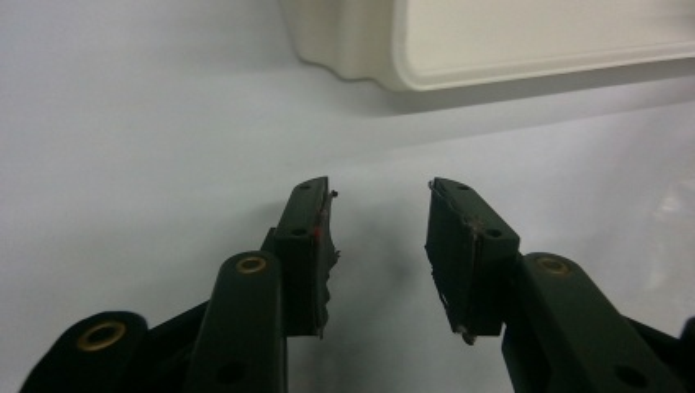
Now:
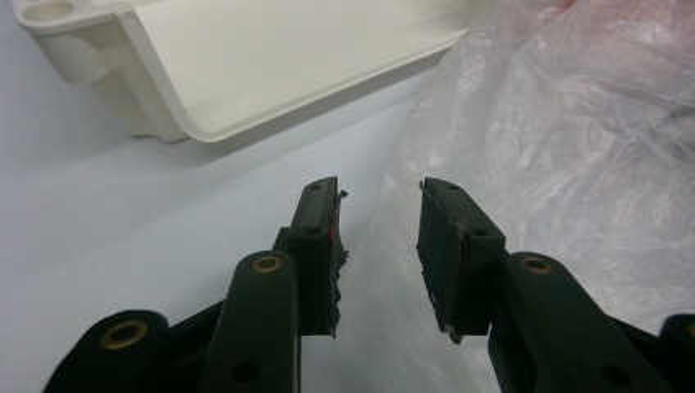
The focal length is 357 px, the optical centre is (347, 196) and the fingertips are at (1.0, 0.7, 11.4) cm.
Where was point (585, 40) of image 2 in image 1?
out of view
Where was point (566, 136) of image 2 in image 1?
out of view
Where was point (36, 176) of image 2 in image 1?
[188, 77]
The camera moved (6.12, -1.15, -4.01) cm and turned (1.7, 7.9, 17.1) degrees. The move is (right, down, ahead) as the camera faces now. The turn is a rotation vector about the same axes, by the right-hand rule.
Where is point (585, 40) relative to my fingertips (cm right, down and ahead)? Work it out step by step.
Match in image 1: out of view, so can't triangulate
Estimated depth ≈ 24.3 cm
Right of the camera ≈ 16.4 cm
Down from the camera ≈ -10.8 cm
Offset = (right, down, depth) − fingertips = (16.4, -10.8, 24.3) − (1.0, 0.7, 11.4) = (15.4, -11.5, 12.9) cm
Is that point where the fingertips would close? no
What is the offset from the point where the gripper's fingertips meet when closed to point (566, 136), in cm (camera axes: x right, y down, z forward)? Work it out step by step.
Match in image 1: out of view, so can't triangulate
Estimated depth ≈ 20.9 cm
Right of the camera = (x − centre x) × depth / focal length = (566 − 347) × 20.9 / 357 = 12.8 cm
Down from the camera = (y − centre y) × depth / focal length = (136 − 196) × 20.9 / 357 = -3.5 cm
Offset = (right, down, depth) − fingertips = (12.8, -3.5, 20.9) − (1.0, 0.7, 11.4) = (11.8, -4.2, 9.5) cm
Is that point where the fingertips would close? no
